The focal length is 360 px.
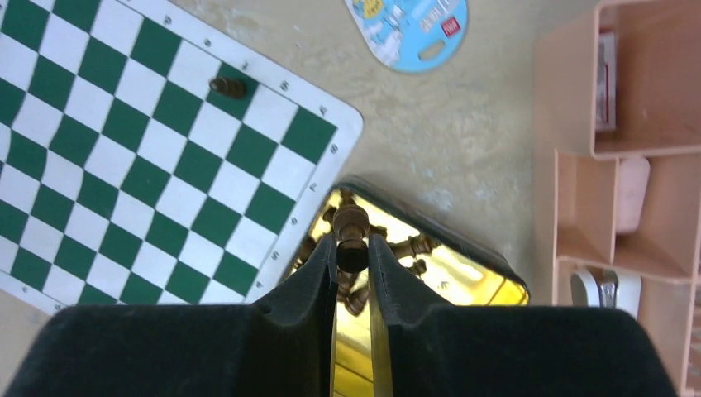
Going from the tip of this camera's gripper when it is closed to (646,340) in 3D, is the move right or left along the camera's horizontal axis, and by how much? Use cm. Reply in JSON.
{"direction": "right", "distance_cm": 2.8}

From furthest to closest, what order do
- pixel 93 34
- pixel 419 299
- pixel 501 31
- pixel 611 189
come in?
1. pixel 93 34
2. pixel 501 31
3. pixel 611 189
4. pixel 419 299

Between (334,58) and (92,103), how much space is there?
21.9cm

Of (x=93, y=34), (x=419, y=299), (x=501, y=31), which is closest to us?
(x=419, y=299)

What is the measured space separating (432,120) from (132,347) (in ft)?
0.94

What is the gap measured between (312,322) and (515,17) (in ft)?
0.97

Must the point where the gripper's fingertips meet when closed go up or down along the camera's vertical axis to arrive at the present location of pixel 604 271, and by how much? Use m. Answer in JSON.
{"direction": "down", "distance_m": 0.035}

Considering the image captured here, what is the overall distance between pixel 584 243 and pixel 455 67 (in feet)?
0.56

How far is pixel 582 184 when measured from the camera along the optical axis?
10.79 inches

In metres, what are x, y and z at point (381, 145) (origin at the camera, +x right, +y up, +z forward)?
(0.020, 0.049, 0.302)

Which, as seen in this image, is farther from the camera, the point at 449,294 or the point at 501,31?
the point at 449,294

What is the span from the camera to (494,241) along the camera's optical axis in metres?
0.31

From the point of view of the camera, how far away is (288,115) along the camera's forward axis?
0.30 metres

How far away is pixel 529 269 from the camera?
31.5cm

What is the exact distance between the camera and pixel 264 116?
0.997 feet

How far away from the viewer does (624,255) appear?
248mm

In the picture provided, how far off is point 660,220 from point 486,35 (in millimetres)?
180

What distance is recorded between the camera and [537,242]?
298 millimetres

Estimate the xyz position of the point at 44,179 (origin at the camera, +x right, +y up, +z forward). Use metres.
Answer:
(-0.296, 0.023, 0.335)

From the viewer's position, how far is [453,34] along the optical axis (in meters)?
0.28

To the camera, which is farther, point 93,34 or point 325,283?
point 93,34

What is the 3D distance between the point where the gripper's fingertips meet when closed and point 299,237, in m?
0.18

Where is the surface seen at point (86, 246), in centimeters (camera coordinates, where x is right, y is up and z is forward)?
(-26.5, -4.1, 34.7)

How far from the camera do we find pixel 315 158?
30.8cm

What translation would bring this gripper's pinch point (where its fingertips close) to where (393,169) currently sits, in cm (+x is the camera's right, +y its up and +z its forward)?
(3.2, 4.5, 15.6)

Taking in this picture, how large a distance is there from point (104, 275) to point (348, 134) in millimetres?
280

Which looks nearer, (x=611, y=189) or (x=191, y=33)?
(x=611, y=189)
